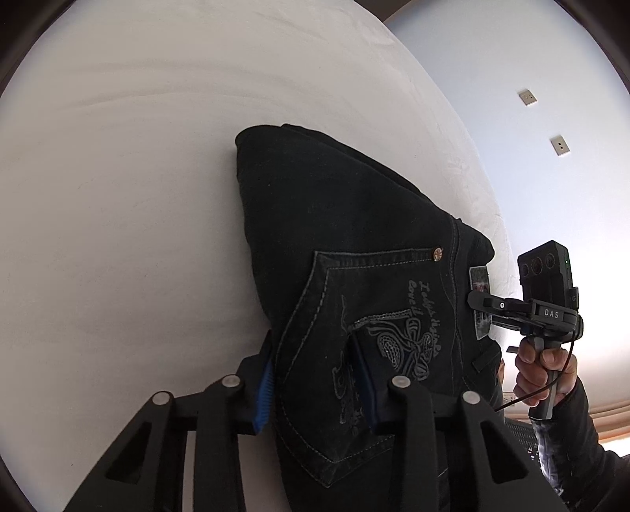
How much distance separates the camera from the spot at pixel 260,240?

10.9 cm or so.

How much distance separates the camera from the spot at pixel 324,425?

9.5 cm or so.

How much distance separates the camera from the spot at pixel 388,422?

6.5 cm or so.

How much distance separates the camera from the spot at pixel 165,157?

10.7 cm or so.

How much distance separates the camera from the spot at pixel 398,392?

7.1 cm or so.

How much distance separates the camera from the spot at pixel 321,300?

10.6 cm or so.

